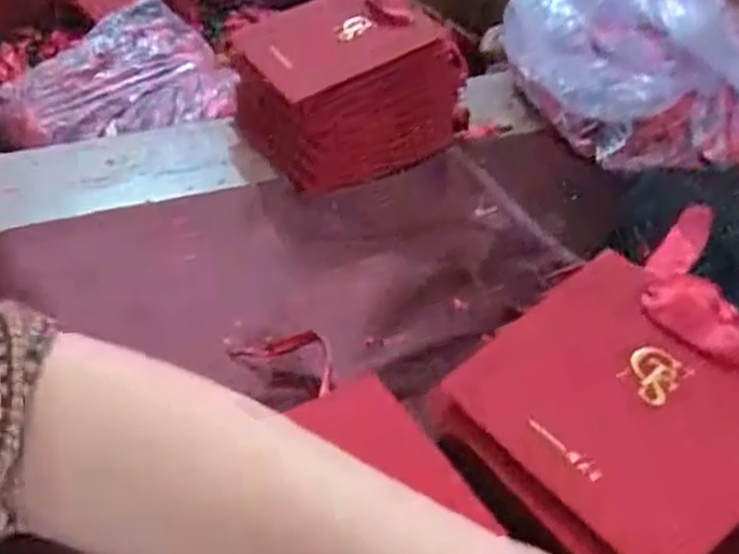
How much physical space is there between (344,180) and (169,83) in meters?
0.414

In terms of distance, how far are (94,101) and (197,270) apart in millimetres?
449

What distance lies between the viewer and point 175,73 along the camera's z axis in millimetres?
1019

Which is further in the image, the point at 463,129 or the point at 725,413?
the point at 463,129

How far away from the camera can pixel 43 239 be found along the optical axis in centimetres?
58.1

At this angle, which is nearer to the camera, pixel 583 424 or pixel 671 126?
pixel 583 424

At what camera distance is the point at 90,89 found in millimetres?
992

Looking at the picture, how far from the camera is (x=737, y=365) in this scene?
435 mm

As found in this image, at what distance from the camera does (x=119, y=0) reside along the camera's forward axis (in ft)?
4.034

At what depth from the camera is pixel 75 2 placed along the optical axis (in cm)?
129.4

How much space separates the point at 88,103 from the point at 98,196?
1.331ft

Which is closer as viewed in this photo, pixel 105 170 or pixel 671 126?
pixel 105 170

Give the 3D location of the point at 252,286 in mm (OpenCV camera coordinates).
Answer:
(-100, 8, 674)

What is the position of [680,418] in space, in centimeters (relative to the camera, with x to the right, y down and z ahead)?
(15.5, 7.0, 43.7)

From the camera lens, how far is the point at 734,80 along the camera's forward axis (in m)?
0.691

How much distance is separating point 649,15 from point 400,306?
1.168 ft

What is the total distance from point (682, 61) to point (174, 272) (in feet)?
1.545

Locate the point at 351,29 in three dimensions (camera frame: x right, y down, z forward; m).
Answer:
(-0.015, -0.197, 0.626)

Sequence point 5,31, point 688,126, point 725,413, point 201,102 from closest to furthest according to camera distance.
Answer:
1. point 725,413
2. point 688,126
3. point 201,102
4. point 5,31

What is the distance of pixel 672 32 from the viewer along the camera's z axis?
723 millimetres

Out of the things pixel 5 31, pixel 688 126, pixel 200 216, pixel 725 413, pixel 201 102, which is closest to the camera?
pixel 725 413

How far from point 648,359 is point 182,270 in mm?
362

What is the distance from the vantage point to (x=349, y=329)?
28.39 inches
